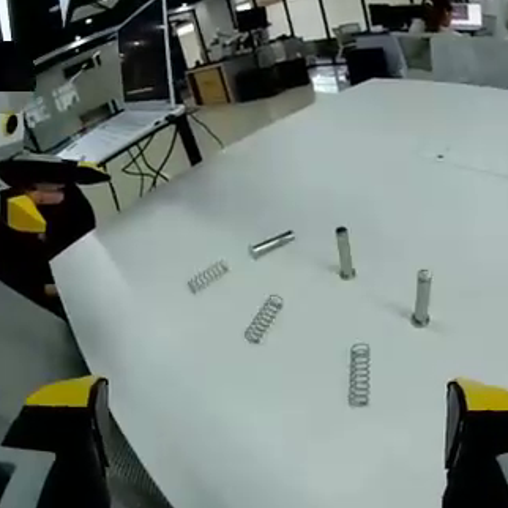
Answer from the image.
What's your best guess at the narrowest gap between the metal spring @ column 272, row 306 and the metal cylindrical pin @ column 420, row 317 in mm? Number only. 130
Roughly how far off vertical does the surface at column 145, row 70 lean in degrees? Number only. 12
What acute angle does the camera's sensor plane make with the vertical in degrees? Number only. 36
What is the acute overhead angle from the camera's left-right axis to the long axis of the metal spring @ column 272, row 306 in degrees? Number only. 58
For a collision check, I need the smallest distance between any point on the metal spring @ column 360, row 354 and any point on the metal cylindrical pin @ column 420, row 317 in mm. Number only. 48
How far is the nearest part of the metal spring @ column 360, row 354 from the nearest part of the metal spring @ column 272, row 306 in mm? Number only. 85
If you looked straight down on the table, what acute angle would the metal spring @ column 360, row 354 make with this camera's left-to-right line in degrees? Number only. 77
